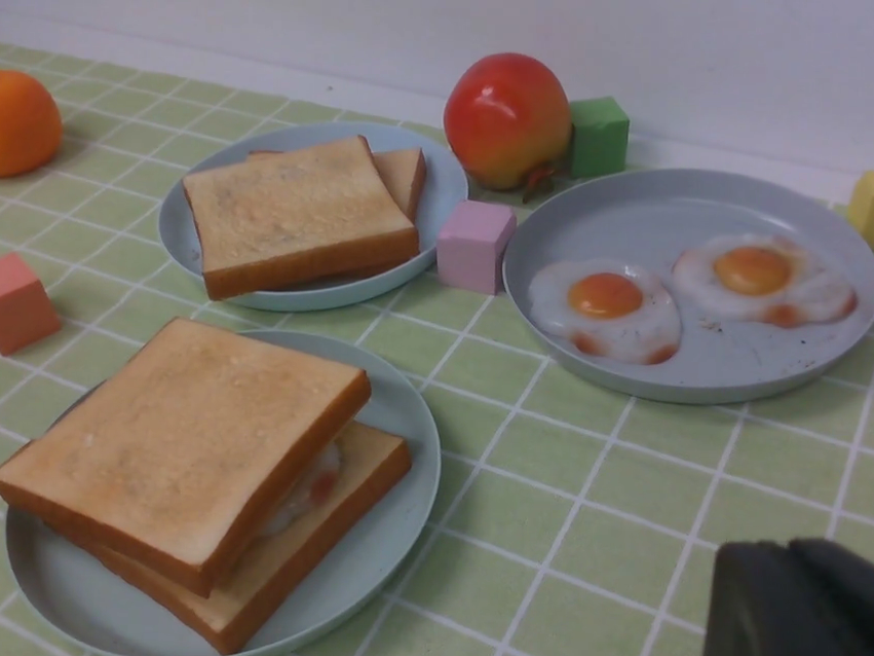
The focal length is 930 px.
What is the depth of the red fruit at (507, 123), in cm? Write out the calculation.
True size: about 7.3 cm
Edge pixels: (463, 168), (555, 76)
Size in pixels = sqrt((555 - 463)^2 + (168 - 76)^2) = 130 px
Depth = focal length * true size / size in pixels = 930 * 7.3 / 130 = 52.2 cm
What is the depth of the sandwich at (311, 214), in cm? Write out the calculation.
True size: about 11.0 cm
Edge pixels: (199, 239), (394, 197)
Size in pixels = sqrt((394 - 199)^2 + (239 - 197)^2) = 199 px
Depth = focal length * true size / size in pixels = 930 * 11.0 / 199 = 51.4 cm
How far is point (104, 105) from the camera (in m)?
0.72
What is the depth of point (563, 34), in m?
0.61
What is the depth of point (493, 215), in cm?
50.5
